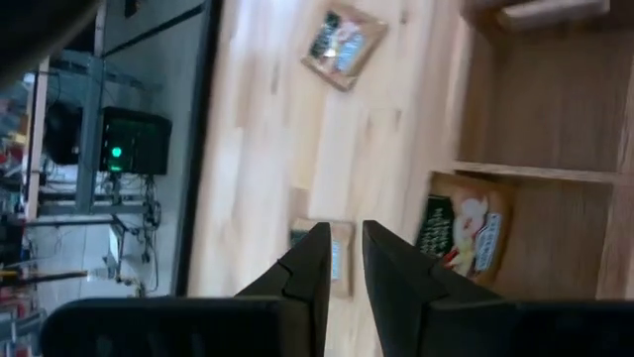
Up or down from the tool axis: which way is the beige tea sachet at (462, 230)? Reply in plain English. For pointing at the beige tea sachet at (462, 230), the required vertical shift in gripper coordinates is down.
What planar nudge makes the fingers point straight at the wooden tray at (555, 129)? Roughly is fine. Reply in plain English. Go 12 cm to the right and 2 cm up.
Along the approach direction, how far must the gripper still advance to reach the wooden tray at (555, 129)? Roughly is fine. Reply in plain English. 7 cm.
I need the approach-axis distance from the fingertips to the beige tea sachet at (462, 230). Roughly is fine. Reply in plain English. Roughly 5 cm.
